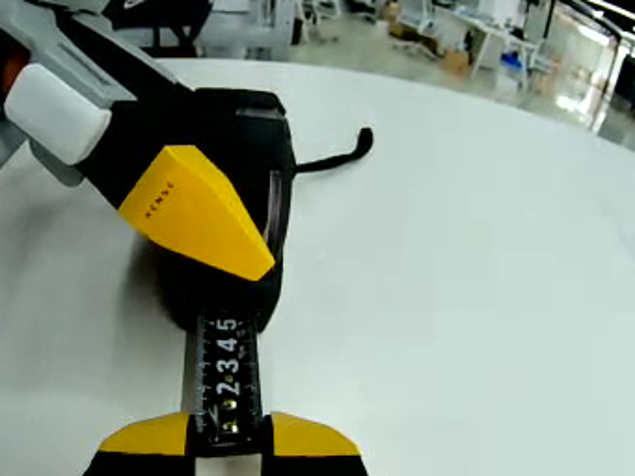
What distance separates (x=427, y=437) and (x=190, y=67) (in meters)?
0.456

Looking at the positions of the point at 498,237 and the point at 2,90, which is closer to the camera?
the point at 2,90

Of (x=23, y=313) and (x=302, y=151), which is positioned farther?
(x=302, y=151)

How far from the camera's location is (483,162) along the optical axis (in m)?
0.368

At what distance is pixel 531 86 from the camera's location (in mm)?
4040

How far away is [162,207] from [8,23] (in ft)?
0.278

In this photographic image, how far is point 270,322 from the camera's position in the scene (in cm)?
17.2

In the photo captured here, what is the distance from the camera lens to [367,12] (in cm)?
450.8

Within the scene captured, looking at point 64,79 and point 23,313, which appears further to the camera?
point 23,313

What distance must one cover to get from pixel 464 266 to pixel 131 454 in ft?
0.691

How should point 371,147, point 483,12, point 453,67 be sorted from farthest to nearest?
point 483,12 > point 453,67 > point 371,147

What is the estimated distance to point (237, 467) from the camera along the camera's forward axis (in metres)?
0.118

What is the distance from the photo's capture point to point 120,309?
0.517 feet

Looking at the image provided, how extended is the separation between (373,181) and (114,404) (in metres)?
0.225

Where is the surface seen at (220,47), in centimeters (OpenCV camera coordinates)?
(-24.1, -51.4, 94.9)

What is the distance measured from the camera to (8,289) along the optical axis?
0.145 m

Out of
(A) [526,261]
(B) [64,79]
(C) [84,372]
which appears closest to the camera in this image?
(B) [64,79]

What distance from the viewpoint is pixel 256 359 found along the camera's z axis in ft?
0.452

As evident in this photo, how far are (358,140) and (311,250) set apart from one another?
0.143 m

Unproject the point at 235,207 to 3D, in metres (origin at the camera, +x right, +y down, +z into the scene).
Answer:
(-0.026, -0.010, 0.125)

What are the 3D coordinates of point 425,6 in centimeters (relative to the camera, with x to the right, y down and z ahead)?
(137.4, -257.7, 386.1)

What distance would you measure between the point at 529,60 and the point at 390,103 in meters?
4.771

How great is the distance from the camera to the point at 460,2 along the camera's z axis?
15.467ft
